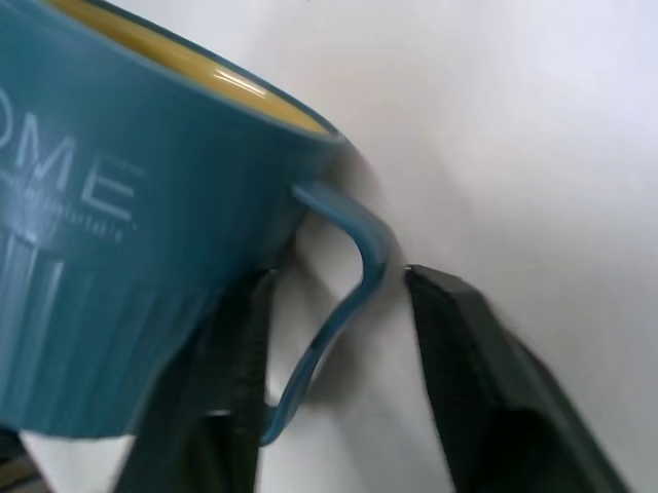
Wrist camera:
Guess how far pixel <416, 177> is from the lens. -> about 10.6 cm
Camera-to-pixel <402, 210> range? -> about 10.8 cm
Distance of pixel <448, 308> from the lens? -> about 7.5 cm
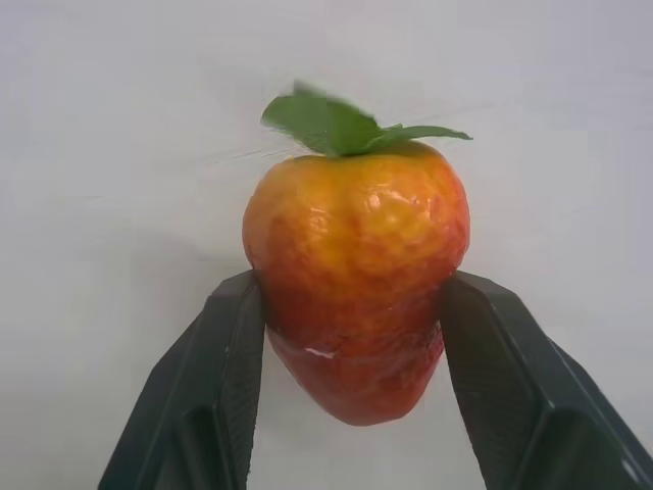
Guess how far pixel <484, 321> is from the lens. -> about 7.4 cm
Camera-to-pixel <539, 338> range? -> about 6.7 cm
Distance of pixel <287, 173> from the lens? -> about 8.6 cm
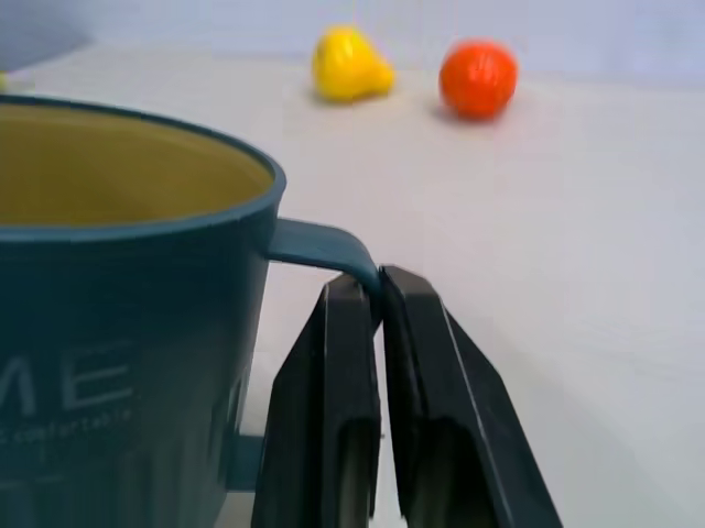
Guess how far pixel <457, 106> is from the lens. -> about 39.3 cm
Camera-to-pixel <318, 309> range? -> about 7.9 cm
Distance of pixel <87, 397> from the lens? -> about 6.6 cm
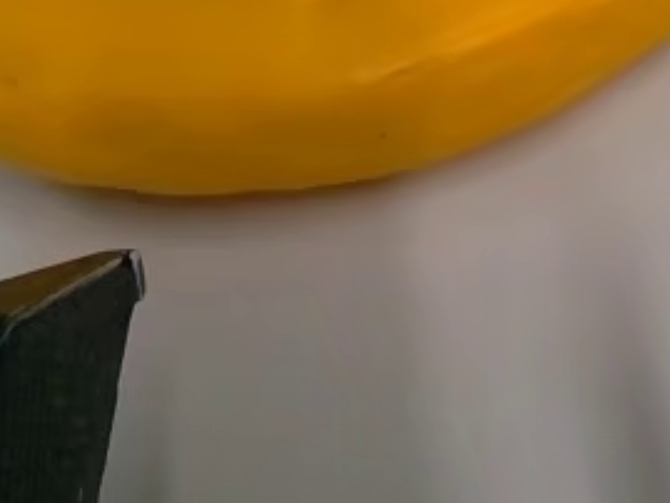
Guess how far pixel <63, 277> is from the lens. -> about 9.3 cm
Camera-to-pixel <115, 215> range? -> about 17.1 cm
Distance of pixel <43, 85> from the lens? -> about 14.9 cm
